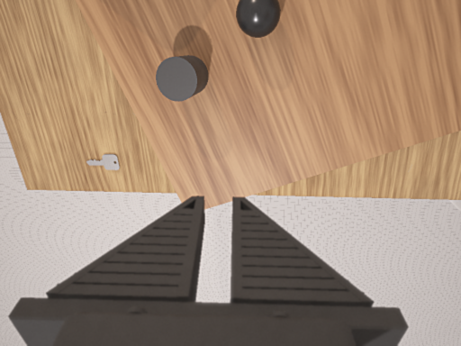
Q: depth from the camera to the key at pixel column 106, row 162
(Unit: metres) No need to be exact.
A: 0.41 metres
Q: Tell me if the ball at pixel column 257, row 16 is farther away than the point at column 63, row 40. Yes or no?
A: No
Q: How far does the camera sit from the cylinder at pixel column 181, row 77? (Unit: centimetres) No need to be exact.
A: 30 centimetres
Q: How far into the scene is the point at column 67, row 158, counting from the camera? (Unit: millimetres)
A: 418 millimetres
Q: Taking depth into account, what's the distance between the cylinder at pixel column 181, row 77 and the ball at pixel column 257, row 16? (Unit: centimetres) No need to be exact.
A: 9 centimetres
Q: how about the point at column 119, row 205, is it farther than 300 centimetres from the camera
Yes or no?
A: No
